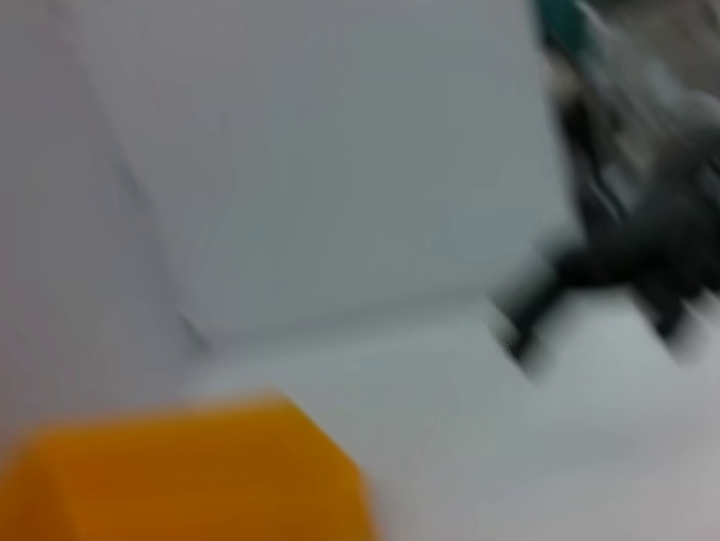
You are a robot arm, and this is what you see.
Q: The point at (50, 139) vs the point at (164, 468): is the first one farther from the camera? Reply YES or NO.
A: YES
